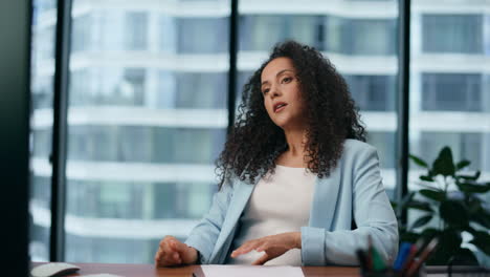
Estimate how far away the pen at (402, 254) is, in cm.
166.2
